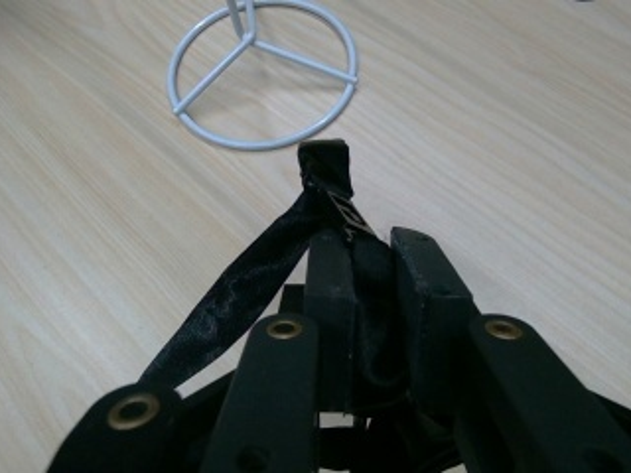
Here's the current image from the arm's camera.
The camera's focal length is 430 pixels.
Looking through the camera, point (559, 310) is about 22.9 cm away.
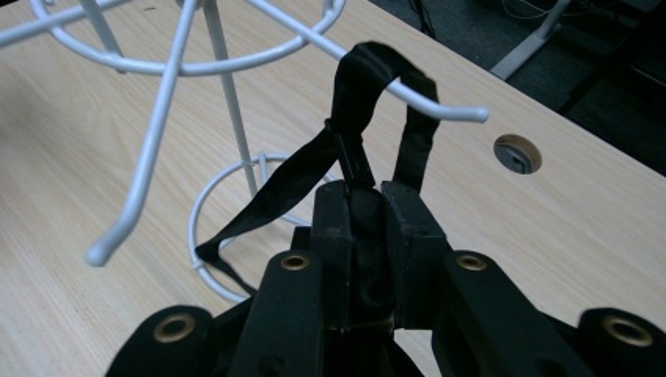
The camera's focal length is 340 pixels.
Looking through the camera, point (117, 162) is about 30.8 cm away.
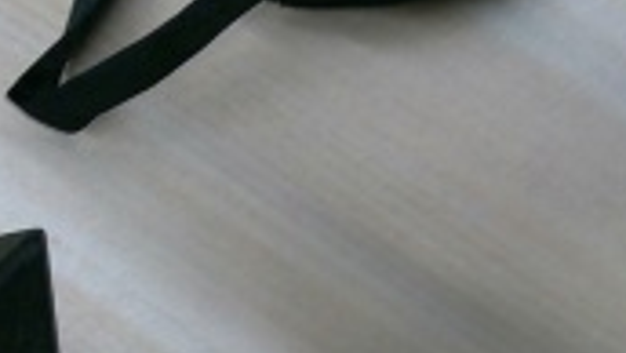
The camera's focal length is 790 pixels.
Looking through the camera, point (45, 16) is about 14.9 cm away.
